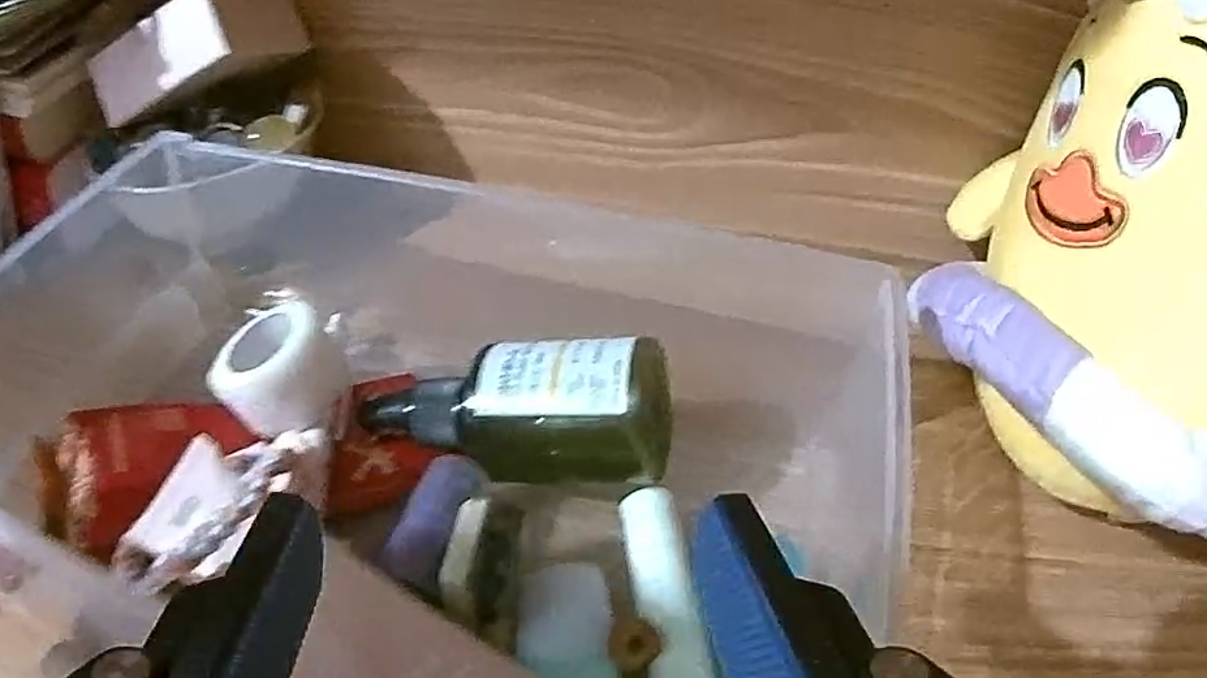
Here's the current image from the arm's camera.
To get the white tape roll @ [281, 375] more centred, should the arm rotate the camera a bit left? Return JSON.
Answer:
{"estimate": "yes"}
Suppose the picture is shown in a mirror. Does the white tape roll then appear on the left? Return JSON.
Answer:
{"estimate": "no"}
